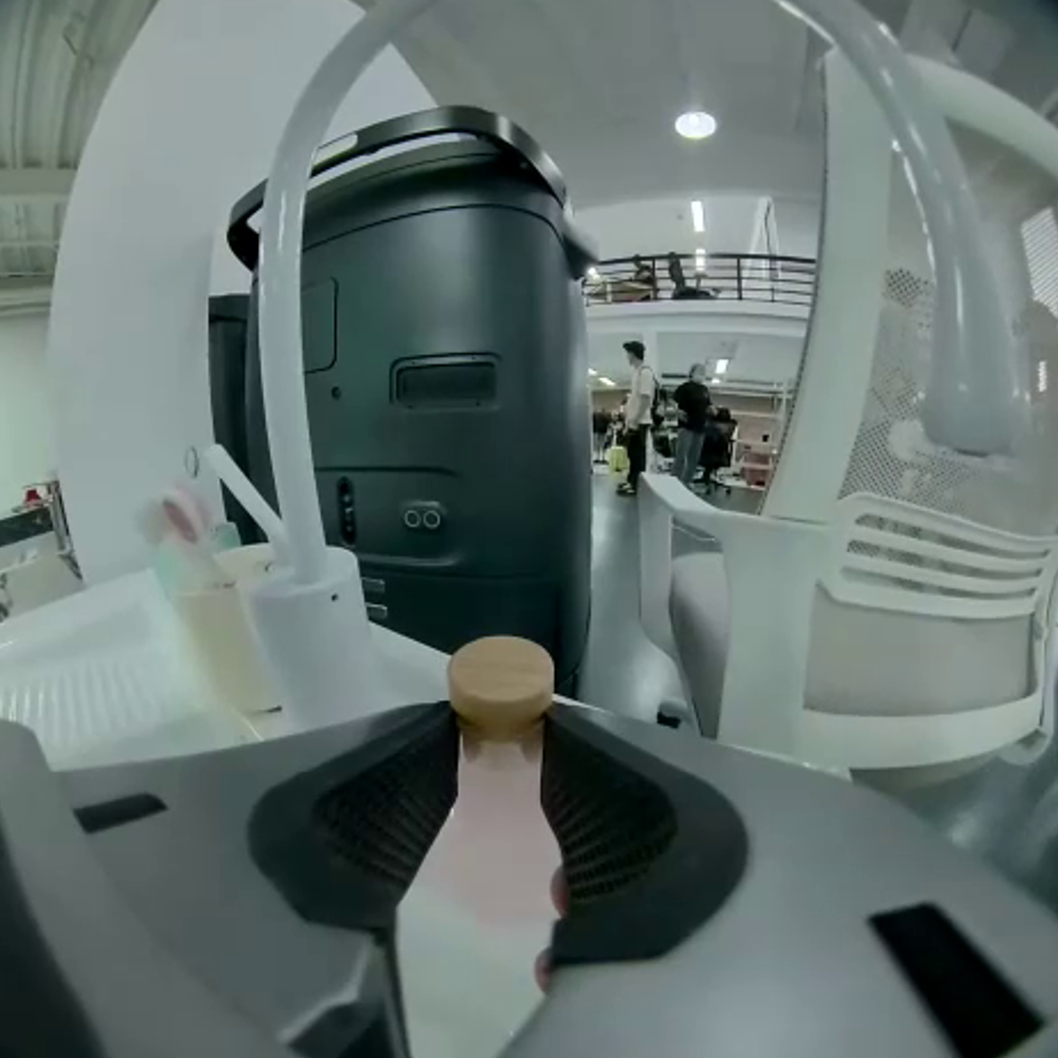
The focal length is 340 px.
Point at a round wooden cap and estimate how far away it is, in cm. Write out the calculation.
Pixel: (500, 683)
Opposite edges: (500, 635), (500, 740)
Size in the image = 740 - 635 = 105 px
Actual size ≈ 3.4 cm
Distance from the camera = focal length · actual size / size in the image = 340 · 3.4 / 105 = 11.0 cm
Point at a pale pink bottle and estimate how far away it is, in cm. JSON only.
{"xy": [482, 859], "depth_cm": 10.7}
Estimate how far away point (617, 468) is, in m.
4.002
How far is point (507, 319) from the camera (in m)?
0.341
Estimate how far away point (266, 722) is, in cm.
18.1
